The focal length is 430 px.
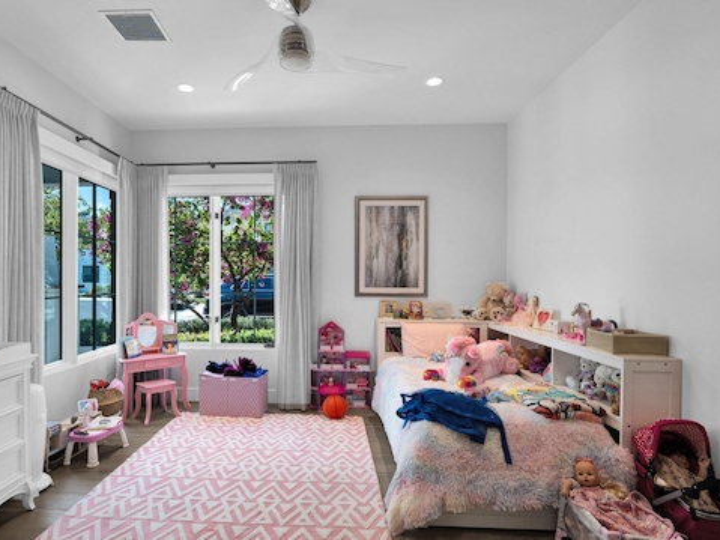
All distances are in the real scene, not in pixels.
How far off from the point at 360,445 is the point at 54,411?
7.80 ft

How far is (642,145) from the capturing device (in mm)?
2556

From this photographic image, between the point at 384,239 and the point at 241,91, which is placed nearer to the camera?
the point at 241,91

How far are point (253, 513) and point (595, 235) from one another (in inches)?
109

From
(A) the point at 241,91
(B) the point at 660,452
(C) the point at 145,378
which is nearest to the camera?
(B) the point at 660,452

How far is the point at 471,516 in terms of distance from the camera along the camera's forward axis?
2345 millimetres

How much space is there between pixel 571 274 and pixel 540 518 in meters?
1.72

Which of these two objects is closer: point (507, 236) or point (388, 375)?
point (388, 375)

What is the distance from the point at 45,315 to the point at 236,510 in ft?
7.17

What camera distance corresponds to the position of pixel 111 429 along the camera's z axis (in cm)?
294

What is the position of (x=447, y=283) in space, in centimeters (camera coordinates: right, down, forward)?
(88, 14, 453)

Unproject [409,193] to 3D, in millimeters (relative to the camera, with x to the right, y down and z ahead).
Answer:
(495, -797, 4509)

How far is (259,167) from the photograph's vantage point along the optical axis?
175 inches

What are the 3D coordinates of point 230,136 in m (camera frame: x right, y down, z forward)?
(-1.39, -1.43, 4.43)

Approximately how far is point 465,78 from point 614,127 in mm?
1185

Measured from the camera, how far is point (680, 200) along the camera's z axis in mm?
2293

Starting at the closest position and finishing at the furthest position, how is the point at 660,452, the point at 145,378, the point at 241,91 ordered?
the point at 660,452 → the point at 241,91 → the point at 145,378

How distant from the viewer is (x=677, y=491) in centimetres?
204

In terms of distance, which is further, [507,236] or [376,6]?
[507,236]

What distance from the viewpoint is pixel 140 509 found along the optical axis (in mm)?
2316

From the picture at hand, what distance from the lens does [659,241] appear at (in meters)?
2.44

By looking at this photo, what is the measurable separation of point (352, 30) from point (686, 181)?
2.00 metres

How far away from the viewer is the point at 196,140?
14.5 feet
